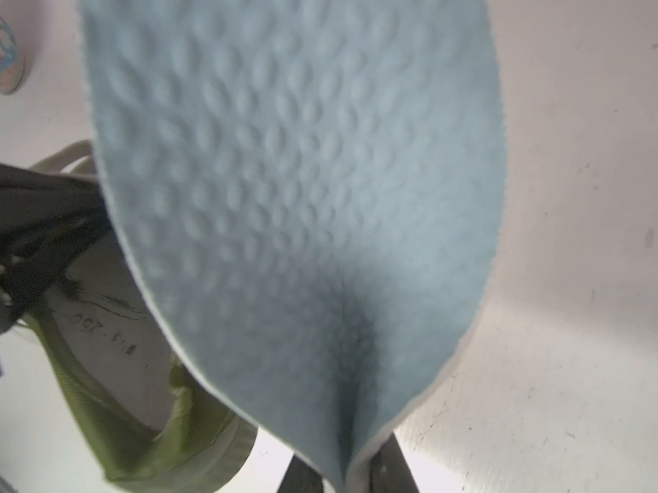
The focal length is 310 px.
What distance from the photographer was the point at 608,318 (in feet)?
0.56

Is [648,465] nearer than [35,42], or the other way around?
[648,465]

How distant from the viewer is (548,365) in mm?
176

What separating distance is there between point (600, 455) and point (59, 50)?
57.9cm

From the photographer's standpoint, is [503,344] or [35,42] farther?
[35,42]

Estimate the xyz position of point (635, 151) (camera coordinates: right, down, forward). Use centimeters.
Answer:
(16.8, -4.9, 17.9)

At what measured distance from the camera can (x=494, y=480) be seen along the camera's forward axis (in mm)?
176

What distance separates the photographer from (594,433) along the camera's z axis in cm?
16.6

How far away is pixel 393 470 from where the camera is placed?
2.51 inches

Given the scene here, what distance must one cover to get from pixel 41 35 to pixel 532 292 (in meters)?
0.56

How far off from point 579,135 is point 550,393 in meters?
0.14

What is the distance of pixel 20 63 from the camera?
1.174ft

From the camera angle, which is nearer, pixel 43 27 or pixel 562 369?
pixel 562 369

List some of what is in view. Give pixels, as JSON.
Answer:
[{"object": "olive canvas shoe", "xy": [170, 437]}, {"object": "pale-blue dimpled foam insole", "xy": [293, 192]}]

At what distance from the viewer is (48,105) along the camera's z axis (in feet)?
1.13

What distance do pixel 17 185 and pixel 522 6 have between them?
0.29m

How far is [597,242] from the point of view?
178 mm

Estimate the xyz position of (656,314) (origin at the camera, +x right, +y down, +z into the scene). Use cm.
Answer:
(17.0, 3.4, 16.7)
